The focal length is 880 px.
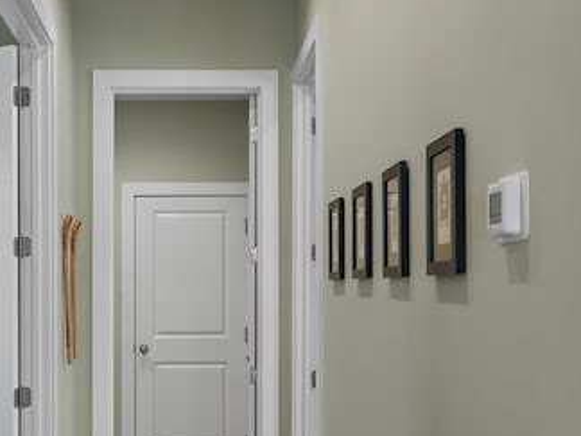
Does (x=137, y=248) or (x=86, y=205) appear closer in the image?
(x=86, y=205)

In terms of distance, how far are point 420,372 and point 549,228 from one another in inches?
32.4

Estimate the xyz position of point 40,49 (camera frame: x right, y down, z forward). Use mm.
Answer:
(-1033, -698, 3611)

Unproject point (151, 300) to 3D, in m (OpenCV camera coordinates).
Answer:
(-0.98, 0.58, 6.17)

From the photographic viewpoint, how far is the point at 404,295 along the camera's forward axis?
2331 millimetres

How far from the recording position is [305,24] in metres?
4.14

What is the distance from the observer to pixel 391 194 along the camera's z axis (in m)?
2.42

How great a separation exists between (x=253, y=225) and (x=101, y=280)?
0.83 meters

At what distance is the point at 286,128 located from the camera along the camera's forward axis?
14.7ft

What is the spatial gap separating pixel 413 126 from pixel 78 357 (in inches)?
102

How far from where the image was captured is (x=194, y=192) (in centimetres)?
619

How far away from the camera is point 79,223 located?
4284 millimetres

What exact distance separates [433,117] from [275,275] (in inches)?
95.0

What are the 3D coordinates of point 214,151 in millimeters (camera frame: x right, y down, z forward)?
(-539, -465, 6226)

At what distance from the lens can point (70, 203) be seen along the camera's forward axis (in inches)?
164

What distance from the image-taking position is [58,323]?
3.76 m

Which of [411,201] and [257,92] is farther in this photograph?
[257,92]

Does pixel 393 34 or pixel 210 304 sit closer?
pixel 393 34

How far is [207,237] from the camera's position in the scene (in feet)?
20.4

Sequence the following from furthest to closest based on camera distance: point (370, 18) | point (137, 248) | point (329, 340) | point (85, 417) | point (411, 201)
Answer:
point (137, 248) > point (85, 417) > point (329, 340) > point (370, 18) > point (411, 201)

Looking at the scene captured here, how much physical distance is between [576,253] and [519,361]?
0.94ft

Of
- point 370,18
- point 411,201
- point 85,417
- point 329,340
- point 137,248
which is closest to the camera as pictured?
point 411,201

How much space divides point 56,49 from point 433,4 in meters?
2.16
